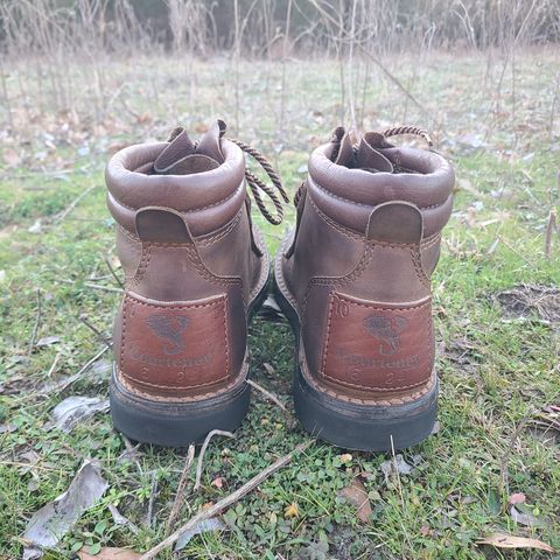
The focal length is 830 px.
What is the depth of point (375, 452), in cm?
52.7
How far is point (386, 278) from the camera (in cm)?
49.9
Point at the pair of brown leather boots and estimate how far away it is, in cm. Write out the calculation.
Position in the image: (314, 287)
Edges: (125, 292), (428, 285)
Span in the image = sqrt((428 - 125)**2 + (292 - 285)**2) = 303 px
Real span ~ 18.9 cm
Depth = focal length * real span / span in the image = 830 * 18.9 / 303 = 51.8 cm
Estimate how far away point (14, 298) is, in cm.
74.5
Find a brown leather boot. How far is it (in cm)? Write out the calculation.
Position in the image: (186, 285)
Edges: (176, 443), (186, 133)
Span in the image = sqrt((186 - 176)**2 + (443 - 133)**2) = 310 px
Real span ~ 19.2 cm
Depth = focal length * real span / span in the image = 830 * 19.2 / 310 = 51.4 cm
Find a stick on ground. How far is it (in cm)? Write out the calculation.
Position in the image: (225, 501)
Edges: (140, 559), (313, 440)
Span in the image = sqrt((313 - 140)**2 + (559 - 440)**2) = 210 px
Real span ~ 12.6 cm
Depth = focal length * real span / span in the image = 830 * 12.6 / 210 = 49.8 cm
